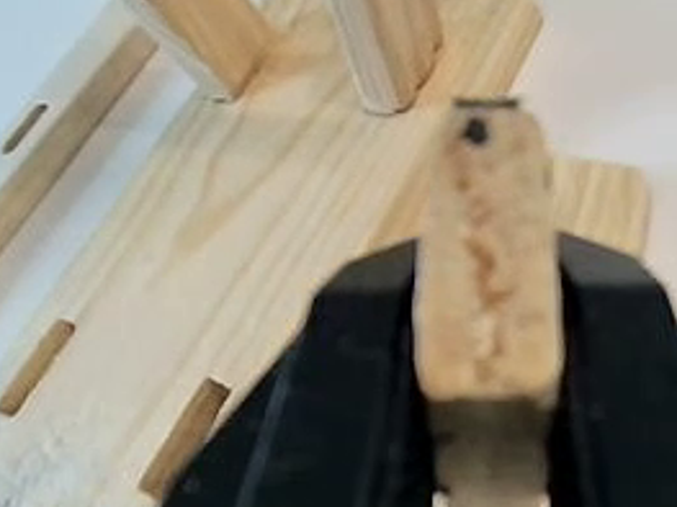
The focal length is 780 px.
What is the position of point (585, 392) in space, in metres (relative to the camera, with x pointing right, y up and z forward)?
(0.021, -0.012, 0.064)

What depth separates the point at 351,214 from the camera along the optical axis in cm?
24.9

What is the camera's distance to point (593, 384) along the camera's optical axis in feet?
0.21

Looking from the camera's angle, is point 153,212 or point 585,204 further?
point 153,212

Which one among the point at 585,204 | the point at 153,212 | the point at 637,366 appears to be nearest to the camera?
the point at 637,366

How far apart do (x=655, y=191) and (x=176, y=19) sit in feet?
0.62

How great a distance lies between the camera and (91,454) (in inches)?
9.96

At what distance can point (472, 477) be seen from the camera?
0.258ft

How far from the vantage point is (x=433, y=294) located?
0.07 meters

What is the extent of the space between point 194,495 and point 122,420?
7.82 inches

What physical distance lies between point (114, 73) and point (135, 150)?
0.206ft

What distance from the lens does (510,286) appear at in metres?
0.07

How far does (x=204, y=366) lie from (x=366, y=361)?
185 millimetres

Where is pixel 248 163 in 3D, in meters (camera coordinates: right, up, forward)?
(-0.032, 0.033, 0.293)

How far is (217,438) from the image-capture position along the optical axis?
0.07m

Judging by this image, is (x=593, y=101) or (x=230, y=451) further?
(x=593, y=101)

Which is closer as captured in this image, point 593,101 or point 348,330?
point 348,330

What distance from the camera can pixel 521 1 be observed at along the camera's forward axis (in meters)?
0.27

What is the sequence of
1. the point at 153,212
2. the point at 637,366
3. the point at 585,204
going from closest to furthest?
the point at 637,366 < the point at 585,204 < the point at 153,212

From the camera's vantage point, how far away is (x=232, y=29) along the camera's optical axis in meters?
0.32

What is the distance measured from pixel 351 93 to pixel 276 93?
39 mm

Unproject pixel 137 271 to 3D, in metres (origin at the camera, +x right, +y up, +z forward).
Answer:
(-0.070, -0.006, 0.293)

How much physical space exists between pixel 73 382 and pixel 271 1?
0.18 metres
